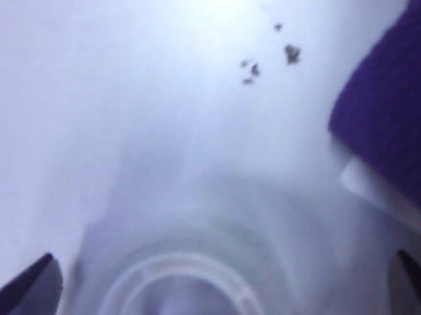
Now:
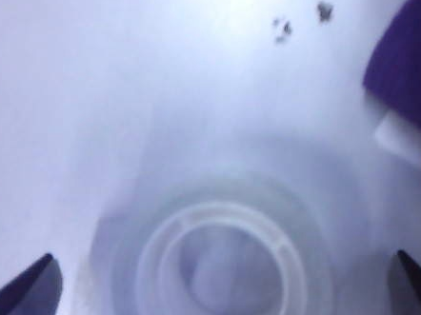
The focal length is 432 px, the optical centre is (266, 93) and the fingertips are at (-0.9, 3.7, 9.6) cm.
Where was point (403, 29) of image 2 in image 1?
[363, 84]
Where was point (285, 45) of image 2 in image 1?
[253, 86]
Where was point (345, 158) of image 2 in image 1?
[310, 201]
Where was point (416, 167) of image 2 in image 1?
[381, 210]
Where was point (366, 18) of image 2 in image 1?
[331, 63]
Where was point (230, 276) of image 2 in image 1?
out of view
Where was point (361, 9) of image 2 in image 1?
[327, 53]
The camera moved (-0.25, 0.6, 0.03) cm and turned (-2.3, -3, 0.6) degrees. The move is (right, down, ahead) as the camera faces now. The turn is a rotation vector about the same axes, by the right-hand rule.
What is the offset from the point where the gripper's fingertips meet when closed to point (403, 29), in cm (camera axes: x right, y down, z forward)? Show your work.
Same point in image 1: (363, 84)
Lens distortion: small
Without the rotation = (363, 84) rotated by (2.3, 3, -0.6) degrees = (387, 65)
Disparity in y = 65 - 29 = 36 px
Pixels from centre = 65 - 93 = -28 px
Depth = (focal length · move down - pixels from centre · move ahead) / disparity = (432 · 0.6 - (-28) · 0.03) / 36 = (259.2 - (-0.84)) / 36 = 260.04 / 36 = 7.2 cm
Right of the camera = (x - centre x) · depth / focal length = (403 - 266) · 7.2 / 432 = 2.3 cm
Down from the camera = (y - centre y) · depth / focal length = (29 - 93) · 7.2 / 432 = -1.1 cm
Offset = (right, down, depth) - fingertips = (2.3, -1.1, 7.2) - (-0.9, 3.7, 9.6) = (3.2, -4.8, -2.4) cm
Would the fingertips close on that exact spot? no
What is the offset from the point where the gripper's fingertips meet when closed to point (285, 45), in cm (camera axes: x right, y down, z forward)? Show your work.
Same point in image 1: (253, 86)
Lens distortion: small
Without the rotation = (253, 86) rotated by (2.3, 3, -0.6) degrees = (275, 69)
Disparity in y = 69 - 45 = 24 px
Pixels from centre = 69 - 93 = -24 px
Depth = (focal length · move down - pixels from centre · move ahead) / disparity = (432 · 0.6 - (-24) · 0.03) / 24 = (259.2 - (-0.72)) / 24 = 259.92 / 24 = 10.8 cm
Right of the camera = (x - centre x) · depth / focal length = (285 - 266) · 10.8 / 432 = 0.5 cm
Down from the camera = (y - centre y) · depth / focal length = (45 - 93) · 10.8 / 432 = -1.2 cm
Offset = (right, down, depth) - fingertips = (0.5, -1.2, 10.8) - (-0.9, 3.7, 9.6) = (1.4, -4.9, 1.2) cm
Would the fingertips close on that exact spot? no
